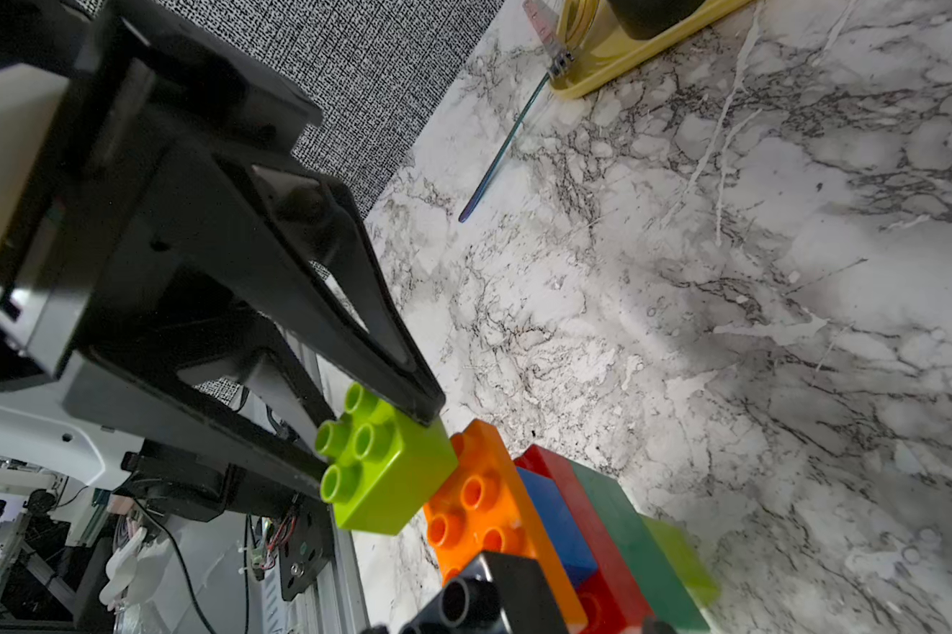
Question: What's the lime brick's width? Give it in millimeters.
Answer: 35

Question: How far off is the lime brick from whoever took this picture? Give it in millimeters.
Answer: 126

